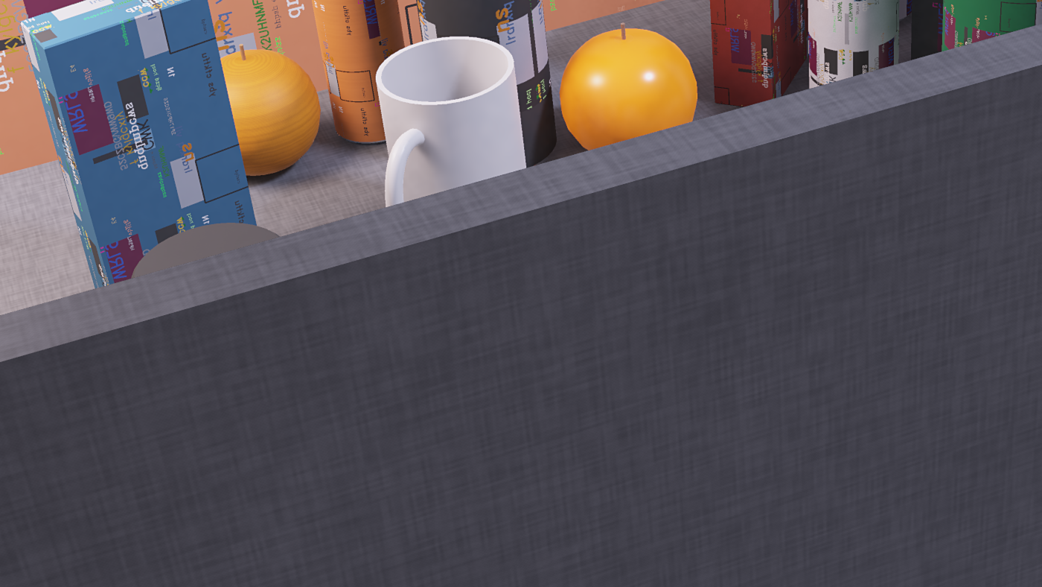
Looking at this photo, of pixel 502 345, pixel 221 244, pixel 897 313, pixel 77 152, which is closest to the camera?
pixel 502 345

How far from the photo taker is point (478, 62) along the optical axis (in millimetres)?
1099

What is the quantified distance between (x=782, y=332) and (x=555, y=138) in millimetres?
678

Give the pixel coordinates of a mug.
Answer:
(449,128)

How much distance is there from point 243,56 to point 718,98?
304 mm

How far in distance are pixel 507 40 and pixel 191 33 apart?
206mm

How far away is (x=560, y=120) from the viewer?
122.7cm

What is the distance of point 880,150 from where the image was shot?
20.19 inches

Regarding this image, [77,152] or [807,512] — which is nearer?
[807,512]

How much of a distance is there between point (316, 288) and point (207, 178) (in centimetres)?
60.1

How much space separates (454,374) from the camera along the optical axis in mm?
502

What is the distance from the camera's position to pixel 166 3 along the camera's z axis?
1.00 metres

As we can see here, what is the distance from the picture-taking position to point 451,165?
105.7 centimetres

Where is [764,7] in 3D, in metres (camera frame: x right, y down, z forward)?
(0.150, -0.176, 1.168)

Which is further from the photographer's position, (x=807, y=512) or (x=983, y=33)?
(x=983, y=33)

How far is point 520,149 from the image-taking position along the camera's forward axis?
3.558 feet

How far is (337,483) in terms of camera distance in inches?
19.98

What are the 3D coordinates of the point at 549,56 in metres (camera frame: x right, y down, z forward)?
(0.020, -0.162, 1.300)
